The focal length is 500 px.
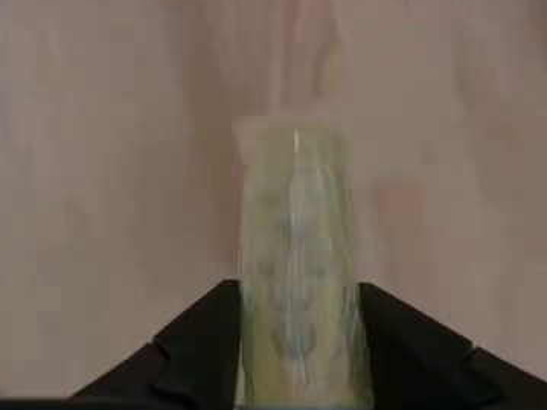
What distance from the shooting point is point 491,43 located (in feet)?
0.654

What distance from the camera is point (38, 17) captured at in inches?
6.25

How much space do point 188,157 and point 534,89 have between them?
0.472ft

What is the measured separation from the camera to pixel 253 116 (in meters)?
0.178

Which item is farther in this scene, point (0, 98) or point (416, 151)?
point (416, 151)

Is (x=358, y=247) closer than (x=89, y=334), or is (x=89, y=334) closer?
(x=89, y=334)

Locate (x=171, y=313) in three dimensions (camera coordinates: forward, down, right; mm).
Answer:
(176, 39, -37)

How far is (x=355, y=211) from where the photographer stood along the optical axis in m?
0.190

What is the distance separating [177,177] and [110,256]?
0.036m

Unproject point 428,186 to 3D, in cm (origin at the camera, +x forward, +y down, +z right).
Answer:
(19.7, -0.7, 6.1)

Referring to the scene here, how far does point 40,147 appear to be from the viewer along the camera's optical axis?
16.2 centimetres

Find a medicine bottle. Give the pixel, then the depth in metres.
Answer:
(297, 252), 0.094 metres

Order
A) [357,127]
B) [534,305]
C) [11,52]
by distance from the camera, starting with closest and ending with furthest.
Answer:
[11,52] → [357,127] → [534,305]

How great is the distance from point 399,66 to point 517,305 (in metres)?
0.114

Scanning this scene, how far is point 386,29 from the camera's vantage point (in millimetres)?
188

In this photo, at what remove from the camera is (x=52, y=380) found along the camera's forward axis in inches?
6.59

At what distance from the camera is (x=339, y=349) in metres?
0.089

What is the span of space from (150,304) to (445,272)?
0.388 ft
